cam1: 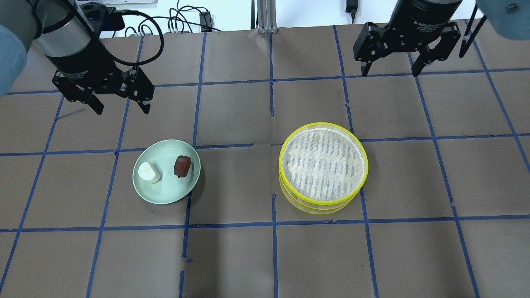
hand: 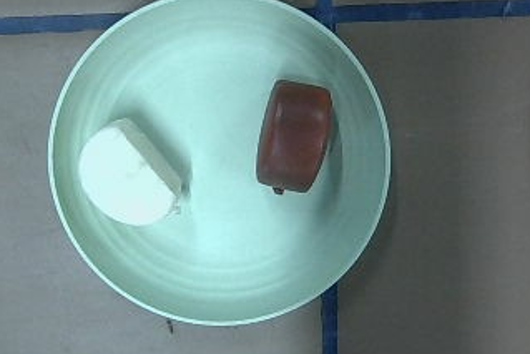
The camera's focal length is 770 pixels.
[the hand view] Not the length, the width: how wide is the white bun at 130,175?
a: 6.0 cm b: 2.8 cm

a

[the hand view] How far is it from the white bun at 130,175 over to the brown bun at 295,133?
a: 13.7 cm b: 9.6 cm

b

